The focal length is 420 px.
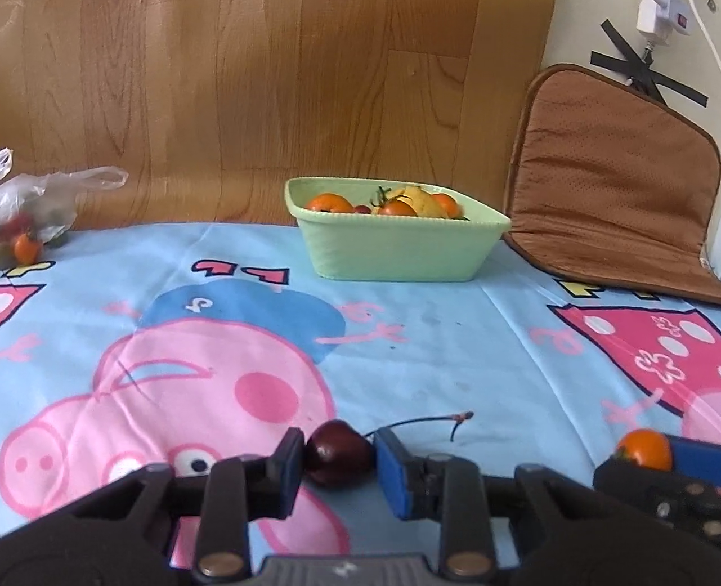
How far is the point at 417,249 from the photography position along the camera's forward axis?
0.977ft

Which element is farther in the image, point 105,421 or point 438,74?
point 438,74

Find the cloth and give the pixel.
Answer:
(447, 348)

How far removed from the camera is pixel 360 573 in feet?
0.17

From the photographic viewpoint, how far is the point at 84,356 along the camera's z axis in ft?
0.65

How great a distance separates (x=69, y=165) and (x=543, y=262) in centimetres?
56.6

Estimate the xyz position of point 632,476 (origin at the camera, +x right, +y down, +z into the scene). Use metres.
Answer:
(0.099, 0.062, 0.117)

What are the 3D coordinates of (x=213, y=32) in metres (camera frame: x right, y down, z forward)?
(-0.151, -0.284, 0.366)

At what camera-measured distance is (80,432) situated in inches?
5.89

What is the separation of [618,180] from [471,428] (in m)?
0.45

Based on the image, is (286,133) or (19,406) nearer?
(19,406)

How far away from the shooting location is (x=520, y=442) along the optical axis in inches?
6.77

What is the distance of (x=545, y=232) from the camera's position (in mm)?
471

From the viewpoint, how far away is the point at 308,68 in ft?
1.30

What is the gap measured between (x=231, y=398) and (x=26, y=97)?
512 millimetres

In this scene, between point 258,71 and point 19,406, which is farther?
point 258,71

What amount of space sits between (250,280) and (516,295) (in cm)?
20.1

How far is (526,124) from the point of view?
0.44 meters
